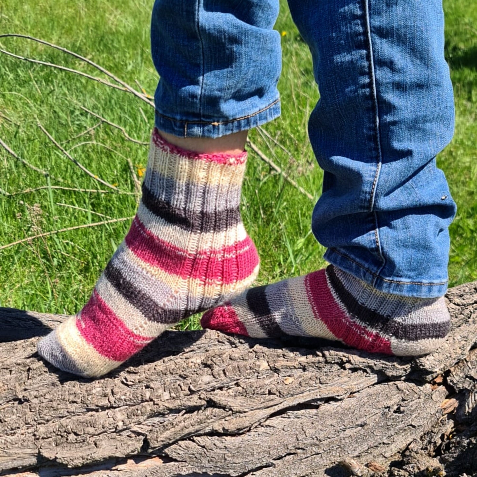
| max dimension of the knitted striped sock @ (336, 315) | 227 millimeters |
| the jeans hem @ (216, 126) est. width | 13 millimeters |
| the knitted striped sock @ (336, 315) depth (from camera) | 866 millimeters |
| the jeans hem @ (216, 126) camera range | 756 millimeters |
